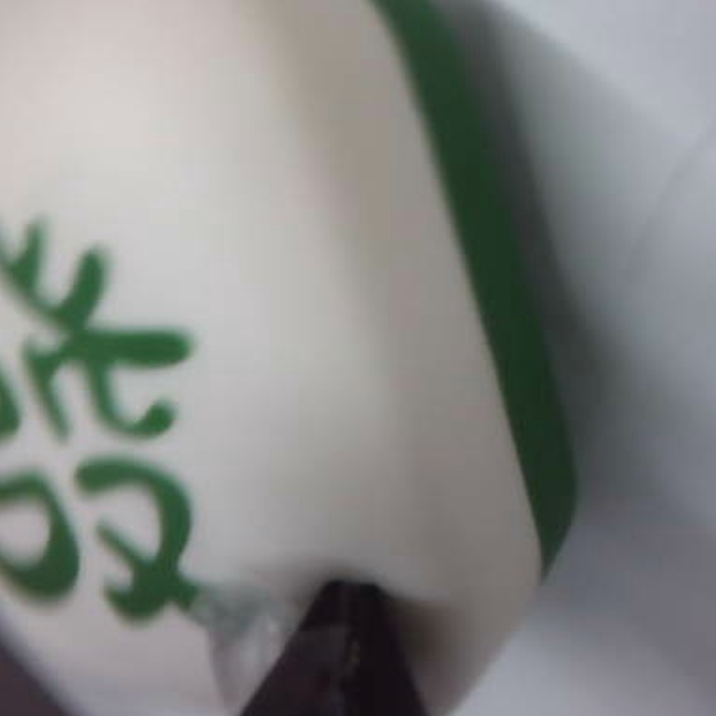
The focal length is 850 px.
Which way and how far, horizontally and vertically, to line the fingers up with the block at 213,272? 0.6 inches left, 1.3 inches up.
how far do I still have to push forward to be even with the block at 213,272 0.7 inches.
